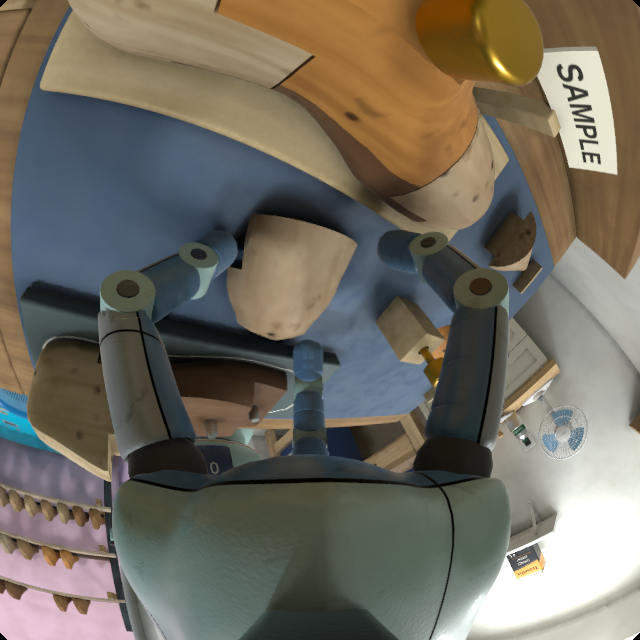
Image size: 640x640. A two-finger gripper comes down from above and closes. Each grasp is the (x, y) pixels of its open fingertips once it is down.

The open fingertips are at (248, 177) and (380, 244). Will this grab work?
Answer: No

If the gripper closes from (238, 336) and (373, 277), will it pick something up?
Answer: No

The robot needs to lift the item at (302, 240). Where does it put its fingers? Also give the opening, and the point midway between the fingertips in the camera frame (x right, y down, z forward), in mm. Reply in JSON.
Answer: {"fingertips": [[213, 301], [368, 237]], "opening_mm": 90, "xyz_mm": [-15, -27, 138]}

